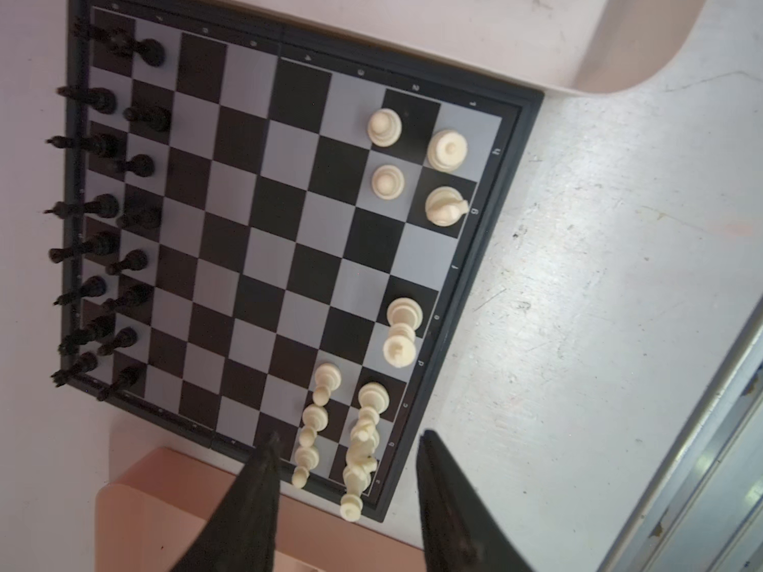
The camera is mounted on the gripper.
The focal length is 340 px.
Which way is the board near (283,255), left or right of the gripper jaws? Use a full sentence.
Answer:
The side of the gripper that the board is on is the left.
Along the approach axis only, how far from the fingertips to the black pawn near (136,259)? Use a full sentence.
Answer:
The fingertips would draw even with the black pawn near (136,259) after a forward move of 0.129m.
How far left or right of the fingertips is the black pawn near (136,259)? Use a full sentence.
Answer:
The lateral offset of the black pawn near (136,259) from the gripper fingertips is 0.125m left.
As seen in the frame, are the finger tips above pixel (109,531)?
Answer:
Yes.
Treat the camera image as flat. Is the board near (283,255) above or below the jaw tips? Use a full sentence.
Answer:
The board near (283,255) appears above the jaw tips in the camera image.
